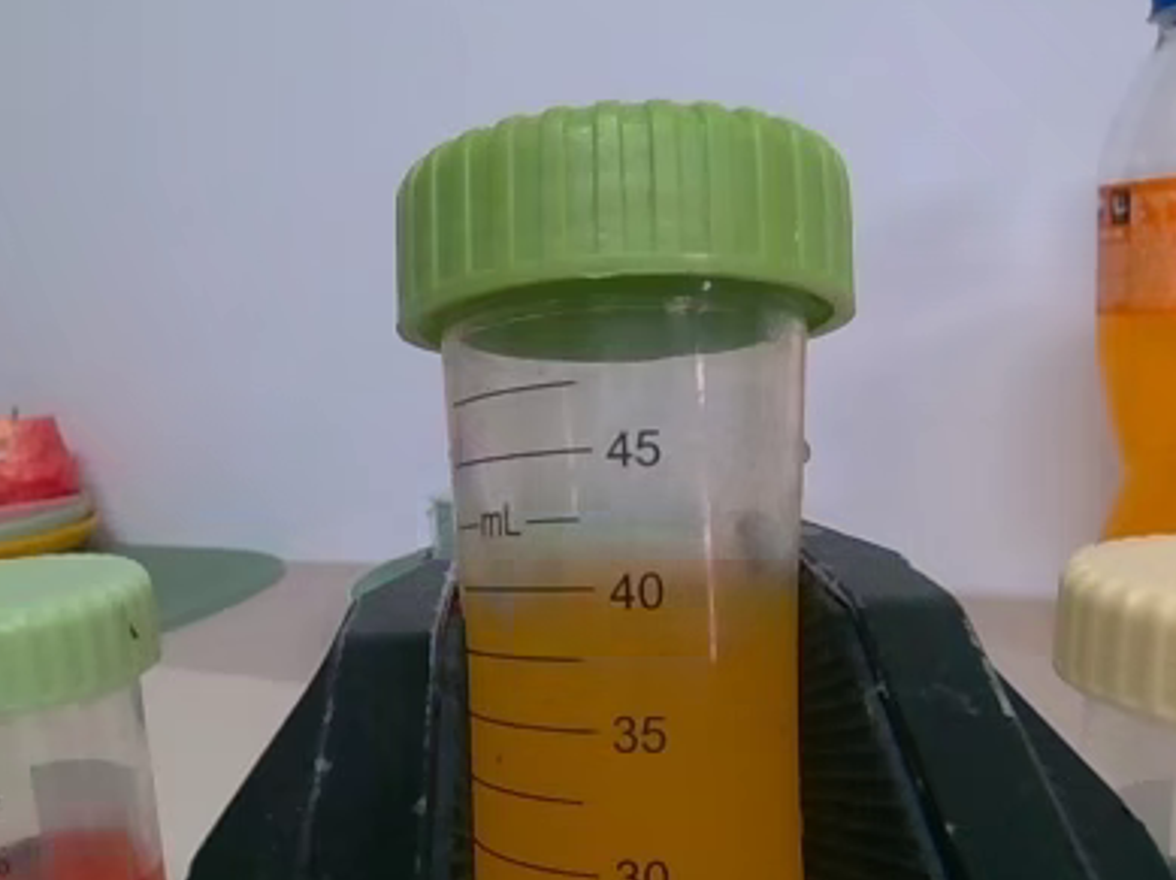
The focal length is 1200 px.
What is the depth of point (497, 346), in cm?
8.2
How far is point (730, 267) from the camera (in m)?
0.08
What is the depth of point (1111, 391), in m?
0.43
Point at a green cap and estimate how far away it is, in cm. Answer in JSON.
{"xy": [612, 192], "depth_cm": 7.5}
